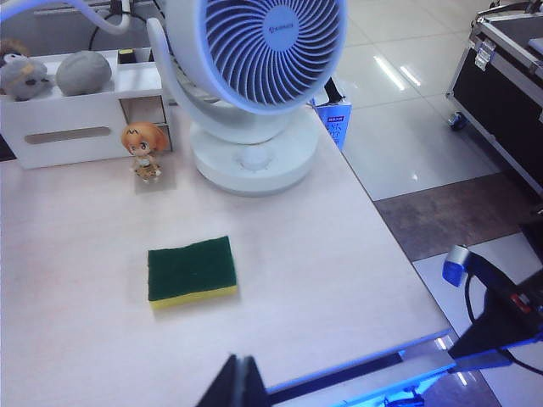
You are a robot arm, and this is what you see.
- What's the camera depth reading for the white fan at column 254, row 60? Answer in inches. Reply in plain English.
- The white fan at column 254, row 60 is at a depth of 17.1 inches.
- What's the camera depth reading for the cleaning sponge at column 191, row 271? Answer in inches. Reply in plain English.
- The cleaning sponge at column 191, row 271 is at a depth of 18.4 inches.
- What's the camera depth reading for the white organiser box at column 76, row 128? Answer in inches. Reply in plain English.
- The white organiser box at column 76, row 128 is at a depth of 22.6 inches.
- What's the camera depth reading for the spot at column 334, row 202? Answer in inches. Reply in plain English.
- The spot at column 334, row 202 is at a depth of 23.2 inches.
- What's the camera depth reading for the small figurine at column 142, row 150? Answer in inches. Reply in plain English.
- The small figurine at column 142, row 150 is at a depth of 21.5 inches.
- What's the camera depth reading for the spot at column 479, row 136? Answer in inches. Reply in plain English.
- The spot at column 479, row 136 is at a depth of 75.1 inches.
